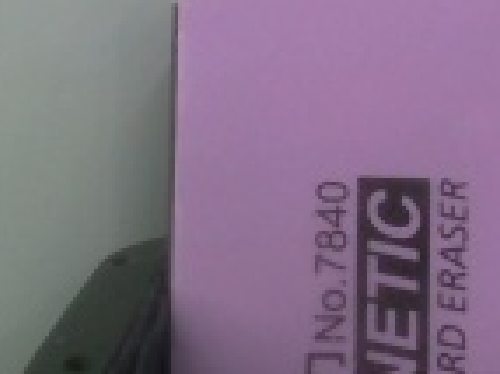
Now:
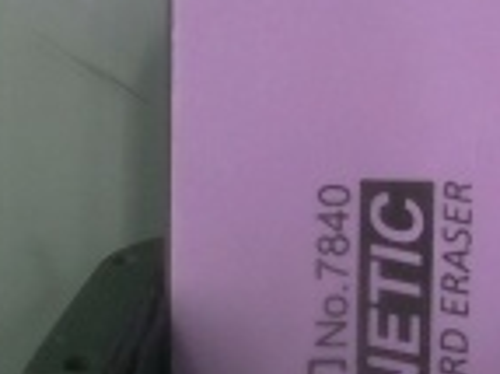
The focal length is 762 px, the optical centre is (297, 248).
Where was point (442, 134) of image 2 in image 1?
moved
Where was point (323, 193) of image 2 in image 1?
moved
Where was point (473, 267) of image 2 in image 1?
moved
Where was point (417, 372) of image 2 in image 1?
moved
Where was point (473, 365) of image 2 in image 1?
moved
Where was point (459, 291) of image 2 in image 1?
moved
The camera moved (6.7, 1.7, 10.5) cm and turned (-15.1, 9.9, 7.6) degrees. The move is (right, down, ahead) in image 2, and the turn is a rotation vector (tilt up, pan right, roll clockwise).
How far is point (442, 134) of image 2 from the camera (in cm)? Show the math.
In image 1: it moved, so can't triangulate
Depth ≈ 7.9 cm
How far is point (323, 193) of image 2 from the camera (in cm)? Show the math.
In image 1: it moved, so can't triangulate
Depth ≈ 7.8 cm
